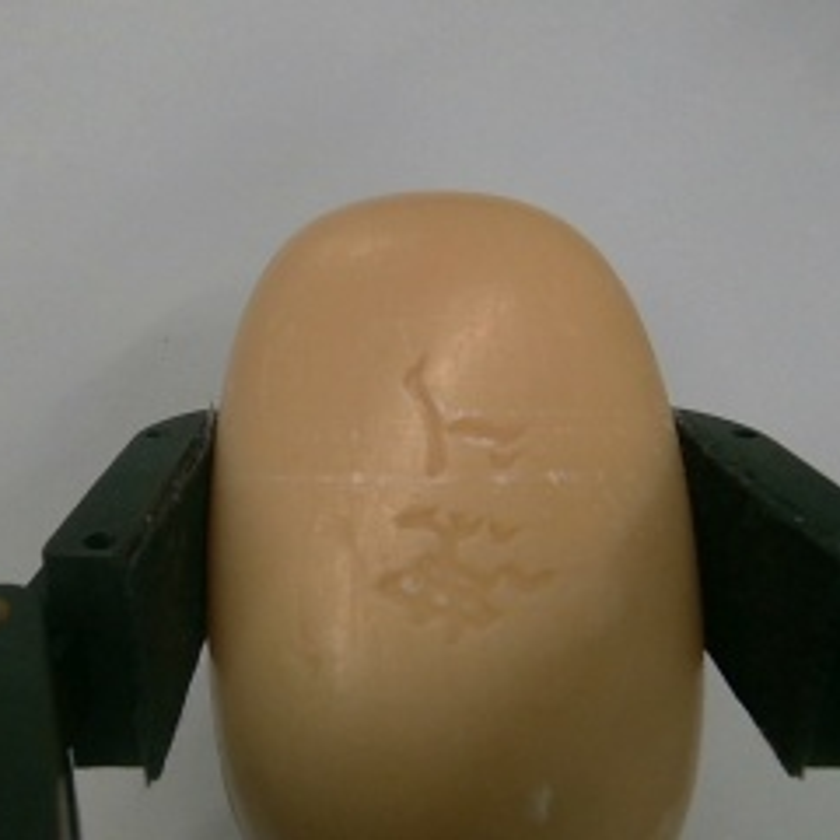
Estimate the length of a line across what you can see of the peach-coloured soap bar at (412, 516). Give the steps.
Real size ≈ 5.1 cm
Edge pixels: (215, 516), (687, 516)
Size in pixels = 687 - 215 = 472 px
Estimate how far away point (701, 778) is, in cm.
13.6
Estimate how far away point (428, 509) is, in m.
0.075
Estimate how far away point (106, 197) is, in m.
0.188
